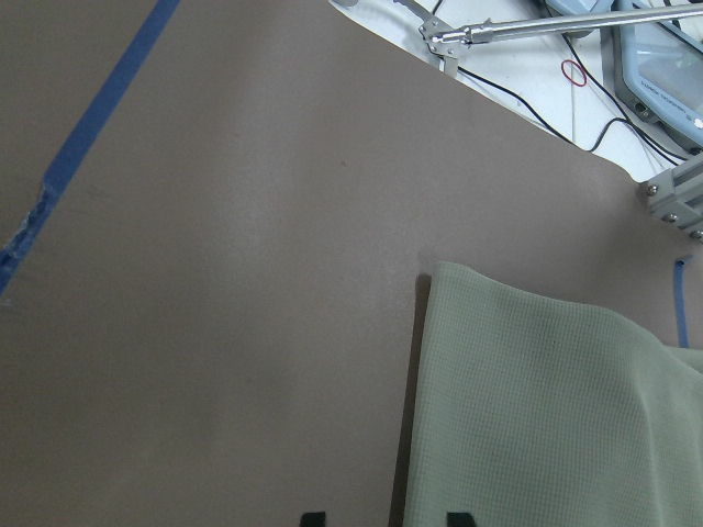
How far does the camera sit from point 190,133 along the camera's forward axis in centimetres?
25.6

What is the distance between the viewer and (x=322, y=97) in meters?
0.304

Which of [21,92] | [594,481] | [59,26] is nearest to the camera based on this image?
[21,92]

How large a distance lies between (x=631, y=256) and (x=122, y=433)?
354 millimetres

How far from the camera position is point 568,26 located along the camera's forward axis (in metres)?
0.613

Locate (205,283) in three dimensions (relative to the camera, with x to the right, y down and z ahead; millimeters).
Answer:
(-66, 8, 231)

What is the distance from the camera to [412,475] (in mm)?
237

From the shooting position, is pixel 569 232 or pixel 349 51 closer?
pixel 349 51

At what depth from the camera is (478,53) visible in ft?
1.902

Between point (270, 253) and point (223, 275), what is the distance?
0.027 m

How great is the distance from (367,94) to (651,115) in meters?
0.528

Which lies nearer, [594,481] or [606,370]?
[594,481]

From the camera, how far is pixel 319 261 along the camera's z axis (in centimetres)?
26.0

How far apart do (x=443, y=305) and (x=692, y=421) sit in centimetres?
20.2

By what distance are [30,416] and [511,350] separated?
0.771 feet

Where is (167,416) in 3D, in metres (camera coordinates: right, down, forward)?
(-0.073, 0.060, 0.203)

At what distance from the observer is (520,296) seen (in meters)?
0.309

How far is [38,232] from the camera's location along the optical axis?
20.8 cm

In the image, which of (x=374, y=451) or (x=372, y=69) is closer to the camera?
(x=374, y=451)

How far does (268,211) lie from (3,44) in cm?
14.1

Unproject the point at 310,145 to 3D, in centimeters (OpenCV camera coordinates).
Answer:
(-2.3, -6.8, 28.6)

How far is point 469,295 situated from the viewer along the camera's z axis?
29.5 cm

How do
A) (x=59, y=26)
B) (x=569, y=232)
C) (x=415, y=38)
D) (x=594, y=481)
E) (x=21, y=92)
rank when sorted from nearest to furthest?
(x=21, y=92) < (x=59, y=26) < (x=594, y=481) < (x=569, y=232) < (x=415, y=38)
